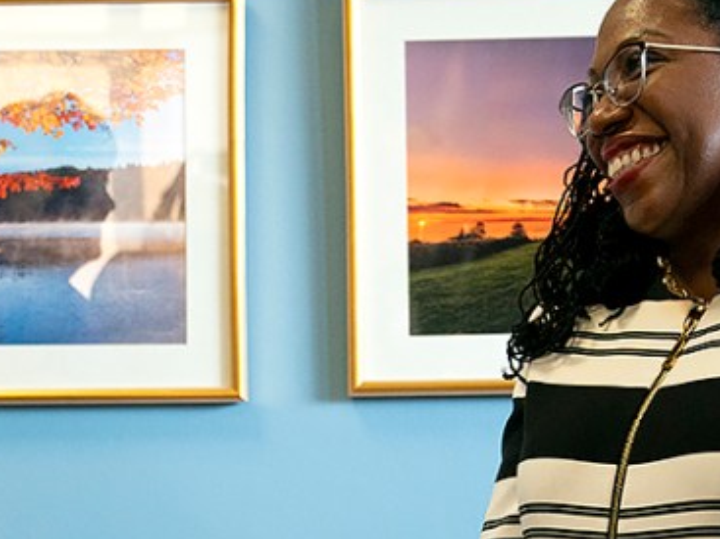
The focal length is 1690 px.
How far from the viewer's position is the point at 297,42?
2.56 metres

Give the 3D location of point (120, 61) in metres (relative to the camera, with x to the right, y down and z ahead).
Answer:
(-0.36, -0.31, 2.52)

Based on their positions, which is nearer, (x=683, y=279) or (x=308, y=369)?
(x=683, y=279)

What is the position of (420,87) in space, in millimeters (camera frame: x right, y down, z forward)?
(90, -273, 2557)

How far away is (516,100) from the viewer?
2.57m

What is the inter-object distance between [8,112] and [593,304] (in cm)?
125

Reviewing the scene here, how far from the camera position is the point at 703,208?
4.79 ft

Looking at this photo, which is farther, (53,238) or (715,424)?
(53,238)

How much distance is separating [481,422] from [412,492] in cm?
15

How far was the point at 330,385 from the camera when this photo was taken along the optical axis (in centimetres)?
255

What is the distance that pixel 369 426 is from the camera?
255 centimetres

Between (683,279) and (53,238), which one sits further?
(53,238)

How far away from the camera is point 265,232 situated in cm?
255

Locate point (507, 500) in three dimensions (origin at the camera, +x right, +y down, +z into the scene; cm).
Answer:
(13, 21, 155)

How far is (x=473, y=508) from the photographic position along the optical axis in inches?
101

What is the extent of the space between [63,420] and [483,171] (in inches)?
28.9

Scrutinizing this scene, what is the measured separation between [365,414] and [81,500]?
0.45 m

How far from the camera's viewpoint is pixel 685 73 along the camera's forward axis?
142 centimetres

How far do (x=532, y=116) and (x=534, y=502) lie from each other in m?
1.21

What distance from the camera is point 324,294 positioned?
255cm

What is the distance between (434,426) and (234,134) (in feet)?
1.74
